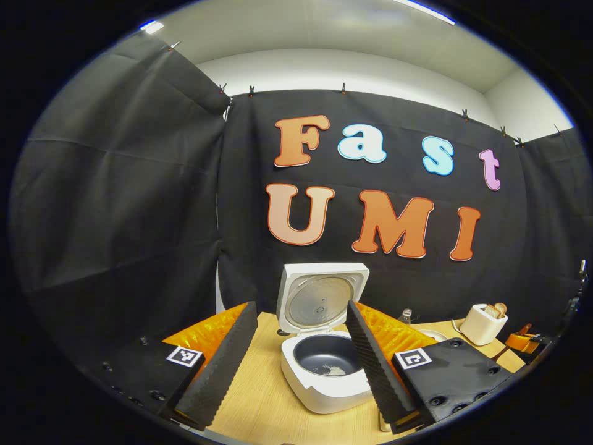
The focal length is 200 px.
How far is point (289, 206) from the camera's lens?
91.5 centimetres

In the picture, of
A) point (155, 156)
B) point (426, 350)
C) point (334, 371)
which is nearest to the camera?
point (426, 350)

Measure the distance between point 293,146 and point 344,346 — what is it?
0.96 metres

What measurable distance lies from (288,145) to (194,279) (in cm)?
85.9

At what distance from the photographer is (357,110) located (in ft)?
2.74

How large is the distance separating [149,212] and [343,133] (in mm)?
919

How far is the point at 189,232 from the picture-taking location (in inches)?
30.77

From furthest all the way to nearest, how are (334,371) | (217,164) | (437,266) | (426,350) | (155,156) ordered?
(217,164) → (437,266) → (155,156) → (334,371) → (426,350)

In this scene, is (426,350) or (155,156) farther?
(155,156)

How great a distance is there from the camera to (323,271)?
1.400 feet

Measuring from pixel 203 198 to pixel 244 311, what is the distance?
88.4cm

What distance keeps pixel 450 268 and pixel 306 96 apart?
1.28m

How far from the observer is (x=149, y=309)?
508 mm

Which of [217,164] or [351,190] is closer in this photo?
[351,190]

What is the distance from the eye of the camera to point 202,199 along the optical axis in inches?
34.47

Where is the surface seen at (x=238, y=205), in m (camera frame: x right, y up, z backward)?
(-0.302, 0.100, -0.986)

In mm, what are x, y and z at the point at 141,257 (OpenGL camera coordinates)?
(-535, -134, -518)

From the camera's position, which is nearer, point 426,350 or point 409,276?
point 426,350

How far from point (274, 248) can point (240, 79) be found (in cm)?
129.3

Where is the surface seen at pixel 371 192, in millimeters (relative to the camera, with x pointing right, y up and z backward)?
(328, 150, -815)

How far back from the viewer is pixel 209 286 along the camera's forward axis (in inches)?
36.04

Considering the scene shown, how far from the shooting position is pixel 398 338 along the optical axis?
0.08m

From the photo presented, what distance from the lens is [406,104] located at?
2.540 feet
